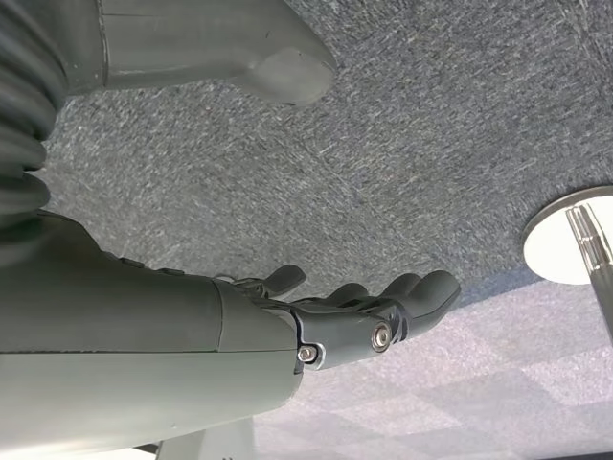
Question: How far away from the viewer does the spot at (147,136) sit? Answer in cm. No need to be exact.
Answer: Approx. 99 cm.

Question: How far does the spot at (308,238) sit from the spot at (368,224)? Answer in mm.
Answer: Approx. 173 mm.

